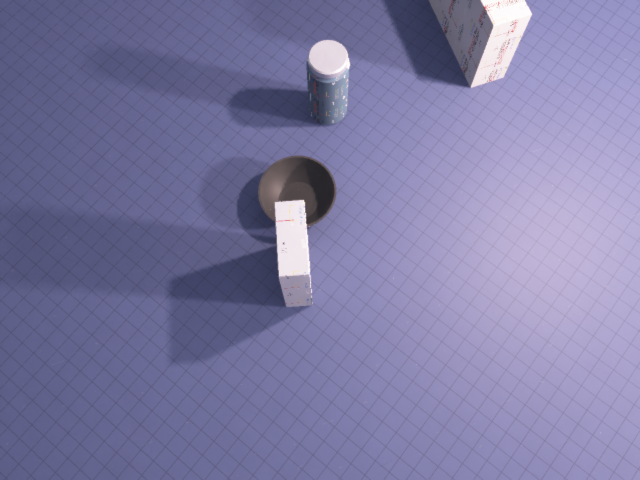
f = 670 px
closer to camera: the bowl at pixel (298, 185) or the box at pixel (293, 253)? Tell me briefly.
The box is nearer the lens.
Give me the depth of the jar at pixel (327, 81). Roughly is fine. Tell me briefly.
I'd estimate 0.97 metres.
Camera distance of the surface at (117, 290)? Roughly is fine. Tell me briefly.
Roughly 1.01 metres from the viewpoint.
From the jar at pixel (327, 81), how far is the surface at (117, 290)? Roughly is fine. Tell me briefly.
0.44 metres
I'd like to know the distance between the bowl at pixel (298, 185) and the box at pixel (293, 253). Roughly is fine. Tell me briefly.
0.23 metres or so.
